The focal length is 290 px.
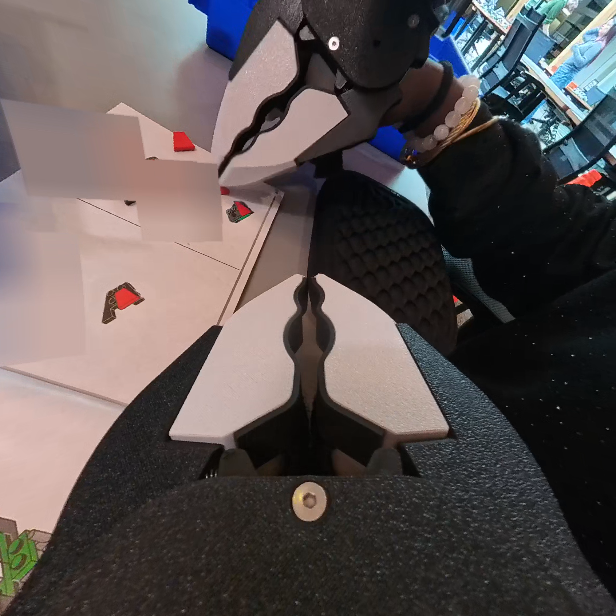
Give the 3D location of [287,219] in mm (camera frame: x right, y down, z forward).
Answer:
(-15, -69, 221)

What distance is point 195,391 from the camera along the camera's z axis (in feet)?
0.247

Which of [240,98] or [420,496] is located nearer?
[420,496]

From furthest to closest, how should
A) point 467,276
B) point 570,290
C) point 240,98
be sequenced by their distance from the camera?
point 467,276 → point 570,290 → point 240,98

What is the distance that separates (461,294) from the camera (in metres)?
0.362

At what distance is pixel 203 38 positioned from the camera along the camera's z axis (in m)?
0.299

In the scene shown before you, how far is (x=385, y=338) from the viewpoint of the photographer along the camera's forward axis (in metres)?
0.090

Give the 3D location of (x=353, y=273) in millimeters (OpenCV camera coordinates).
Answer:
(31, -24, 198)

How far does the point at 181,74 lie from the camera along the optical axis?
250 millimetres

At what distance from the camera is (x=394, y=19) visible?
0.480ft

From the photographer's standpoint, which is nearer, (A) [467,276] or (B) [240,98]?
(B) [240,98]

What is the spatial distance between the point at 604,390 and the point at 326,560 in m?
0.214

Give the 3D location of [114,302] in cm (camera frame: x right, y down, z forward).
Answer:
(-9.1, -0.3, 13.9)

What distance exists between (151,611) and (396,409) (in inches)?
2.10

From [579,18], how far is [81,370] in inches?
259.43

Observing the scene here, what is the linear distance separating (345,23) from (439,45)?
1.297ft

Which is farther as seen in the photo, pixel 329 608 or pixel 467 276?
pixel 467 276

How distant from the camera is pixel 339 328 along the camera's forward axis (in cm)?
9.4

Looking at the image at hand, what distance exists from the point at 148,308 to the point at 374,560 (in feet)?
0.453

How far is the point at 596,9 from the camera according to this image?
12.432ft

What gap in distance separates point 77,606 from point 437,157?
291mm

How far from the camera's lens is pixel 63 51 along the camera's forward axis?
0.663ft

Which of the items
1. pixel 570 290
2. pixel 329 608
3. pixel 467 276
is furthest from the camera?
pixel 467 276
